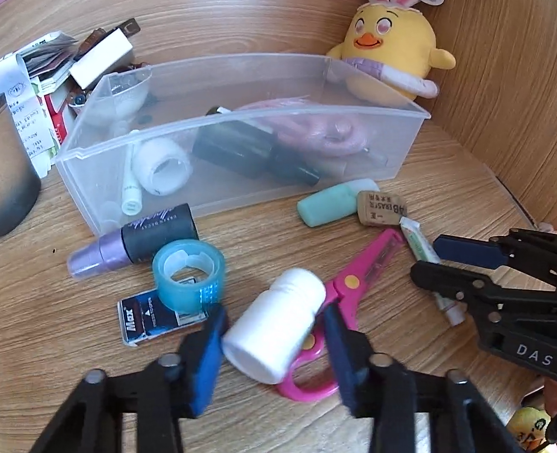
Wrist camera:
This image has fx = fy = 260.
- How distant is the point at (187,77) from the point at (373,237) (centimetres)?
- 22.8 centimetres
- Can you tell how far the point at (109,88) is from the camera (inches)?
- 7.5 inches
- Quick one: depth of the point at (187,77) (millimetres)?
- 222 millimetres
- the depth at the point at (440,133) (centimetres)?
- 33.4 centimetres
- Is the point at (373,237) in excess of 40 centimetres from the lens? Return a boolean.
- false
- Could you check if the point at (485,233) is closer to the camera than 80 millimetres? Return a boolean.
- false
